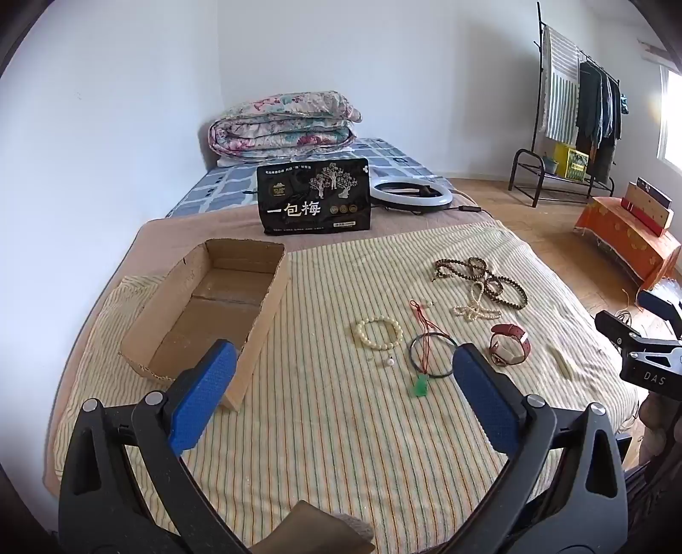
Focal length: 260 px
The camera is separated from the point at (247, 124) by 1045 mm.
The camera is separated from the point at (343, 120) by 1119 mm.
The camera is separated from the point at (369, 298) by 394 mm.
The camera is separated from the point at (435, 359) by 304 mm.
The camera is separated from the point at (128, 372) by 265 mm.
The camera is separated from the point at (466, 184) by 1799 mm.
